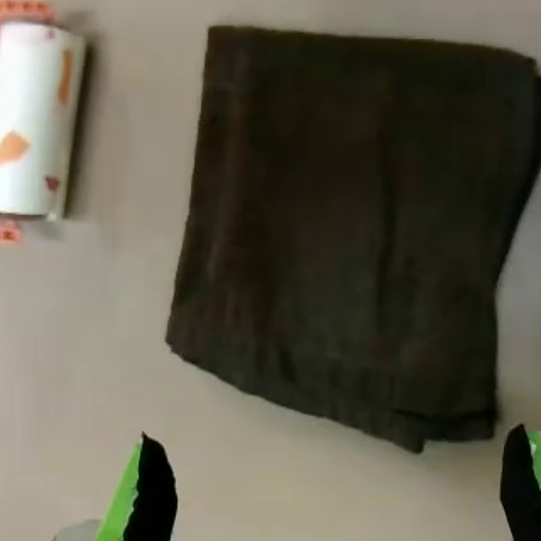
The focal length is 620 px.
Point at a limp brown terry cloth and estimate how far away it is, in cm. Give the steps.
Location: (367, 169)
Endpoints: (333, 419), (386, 38)
Size in pixels = sqrt((386 - 333)^2 + (419 - 38)^2) = 385 px
Physical size ≈ 16.5 cm
Depth = focal length * physical size / size in pixels = 620 * 16.5 / 385 = 26.6 cm
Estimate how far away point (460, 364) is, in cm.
23.6
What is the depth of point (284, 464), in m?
0.285
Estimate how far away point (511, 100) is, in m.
0.223
